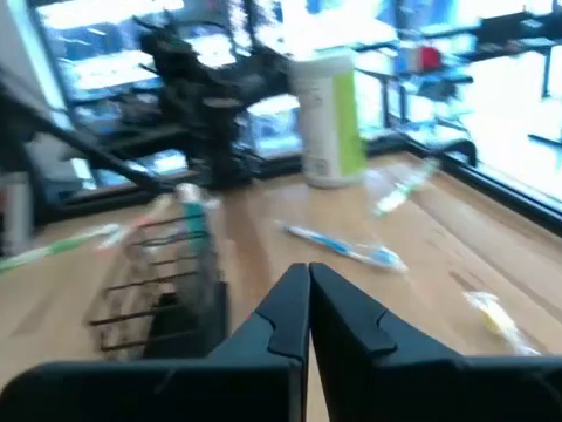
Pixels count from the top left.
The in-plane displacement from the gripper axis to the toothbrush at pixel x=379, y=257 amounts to 10.0 cm to the right and 13.6 cm down.
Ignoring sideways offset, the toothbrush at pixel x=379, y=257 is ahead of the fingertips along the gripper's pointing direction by 27.0 cm.
